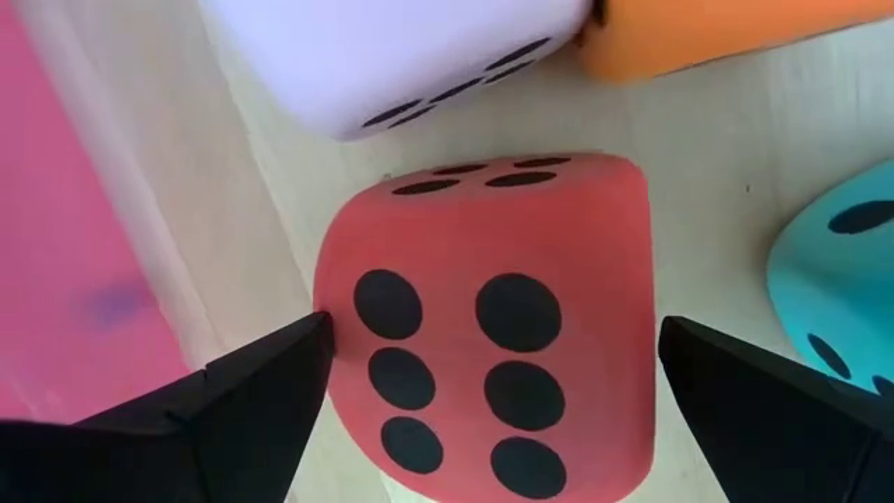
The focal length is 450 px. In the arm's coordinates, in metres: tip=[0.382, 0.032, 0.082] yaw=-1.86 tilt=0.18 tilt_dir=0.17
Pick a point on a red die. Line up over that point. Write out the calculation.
Red die: at (488, 377)
Where the gripper would land: (492, 335)
Offset right in the image ~ 0.000 m
Offset up in the image ~ -0.005 m
Image right, in the arm's axes = (cos(yaw), sin(yaw)) = (cos(-1.86), sin(-1.86)) = (-0.285, -0.958)
Image up, in the arm's axes = (-sin(yaw), cos(yaw)) = (0.958, -0.285)
Move = offset right * image right + offset up * image up = 0.000 * (-0.285, -0.958) + (-0.005) * (0.958, -0.285) = (-0.005, 0.001) m
New position = tip + move = (0.382, 0.032) + (-0.005, 0.001) = (0.377, 0.033) m
Length of the move = sqrt((-0.005)**2 + 0.001**2) = 0.005 m
Lined up before the move (within 0.02 m)? 0.005 < 0.02, so yes
